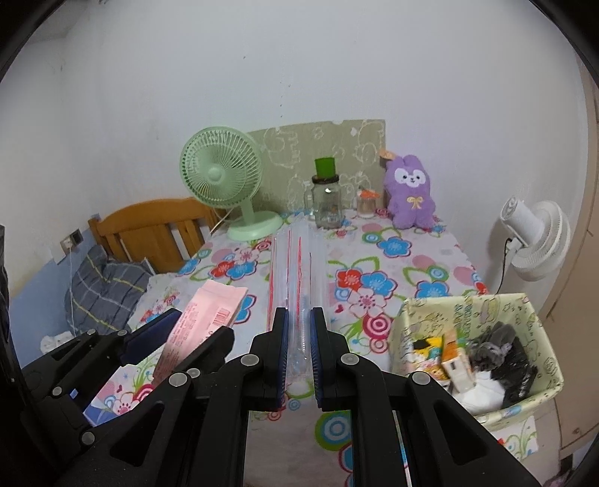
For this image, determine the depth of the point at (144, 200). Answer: The point at (144, 200) appears at a camera distance of 0.824 metres.
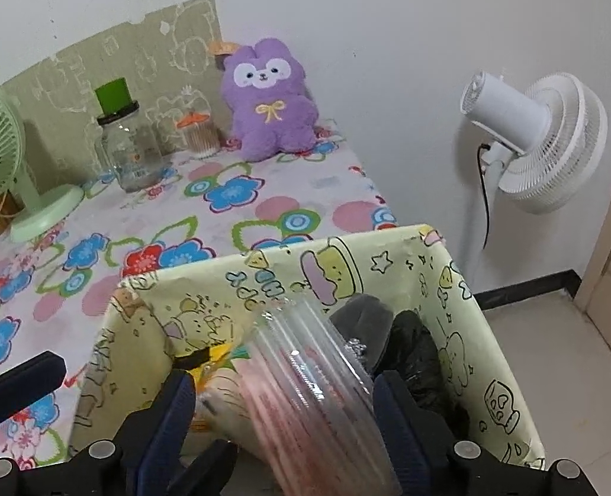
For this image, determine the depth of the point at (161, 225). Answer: The point at (161, 225) appears at a camera distance of 0.444 metres.
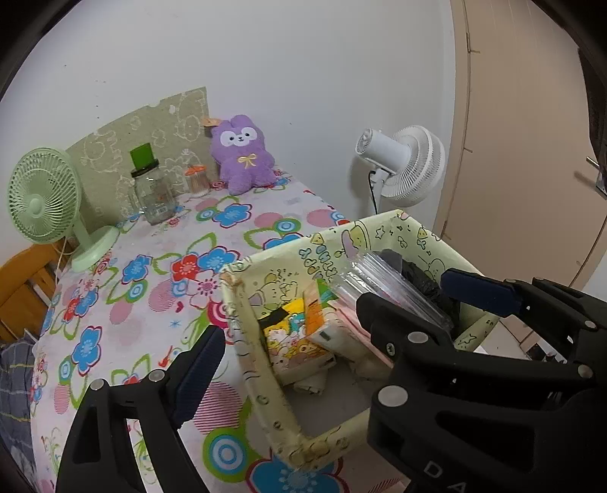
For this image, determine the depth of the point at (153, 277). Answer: The point at (153, 277) appears at a camera distance of 0.325 metres.
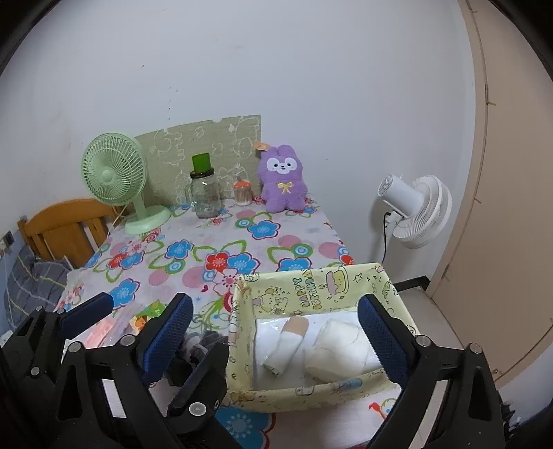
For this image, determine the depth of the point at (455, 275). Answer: The point at (455, 275) appears at a camera distance of 0.878 metres.
